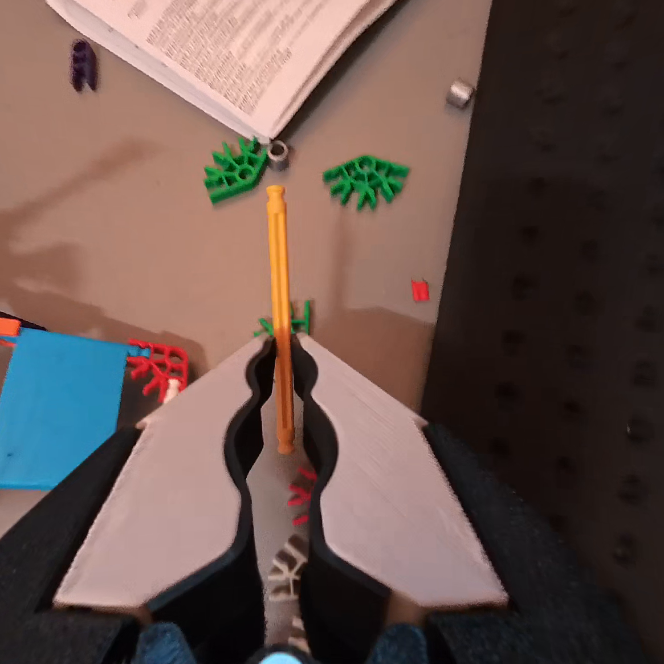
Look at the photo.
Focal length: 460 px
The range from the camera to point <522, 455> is seventeen centimetres.
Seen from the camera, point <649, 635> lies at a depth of fifteen centimetres.
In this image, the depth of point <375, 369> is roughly twenty centimetres.
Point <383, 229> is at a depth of twenty-two centimetres.
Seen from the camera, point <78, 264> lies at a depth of twenty centimetres.
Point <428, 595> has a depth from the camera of six centimetres.
